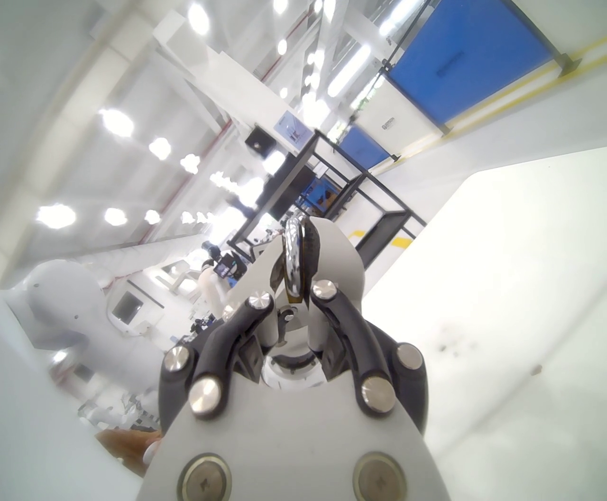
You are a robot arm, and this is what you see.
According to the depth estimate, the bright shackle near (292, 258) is fourteen centimetres from the camera.
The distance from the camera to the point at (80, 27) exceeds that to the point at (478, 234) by one hundred seventy-five centimetres.
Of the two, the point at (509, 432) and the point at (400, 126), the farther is the point at (400, 126).
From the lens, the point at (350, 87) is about five hundred three centimetres away.
